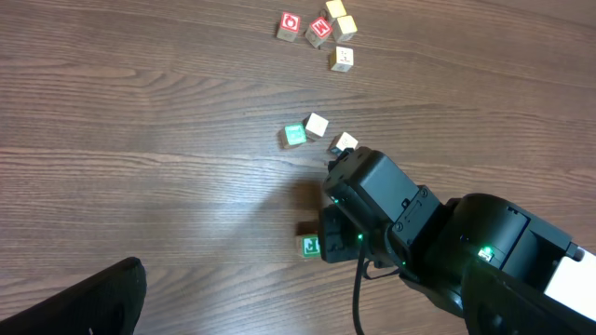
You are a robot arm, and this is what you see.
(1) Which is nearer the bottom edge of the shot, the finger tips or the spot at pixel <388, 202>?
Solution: The finger tips.
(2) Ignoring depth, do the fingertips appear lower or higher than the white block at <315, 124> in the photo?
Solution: Lower.
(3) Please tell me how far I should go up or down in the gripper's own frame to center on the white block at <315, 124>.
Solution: Down by 7.5 cm.
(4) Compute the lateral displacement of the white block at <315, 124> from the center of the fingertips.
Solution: Right by 2.5 cm.
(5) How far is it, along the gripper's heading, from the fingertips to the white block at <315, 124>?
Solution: ~38.5 cm.
